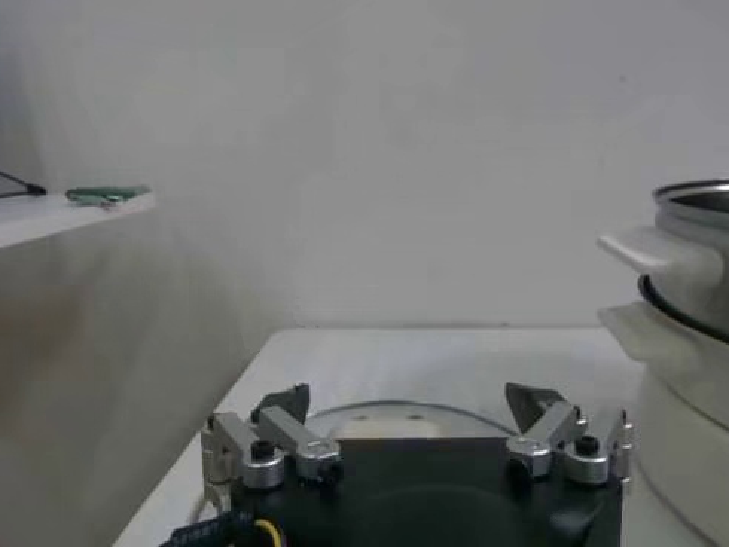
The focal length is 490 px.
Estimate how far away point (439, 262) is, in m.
0.67
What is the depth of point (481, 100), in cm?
61.1
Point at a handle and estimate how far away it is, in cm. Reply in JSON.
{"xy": [644, 247], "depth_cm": 31.5}
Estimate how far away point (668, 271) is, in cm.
29.3
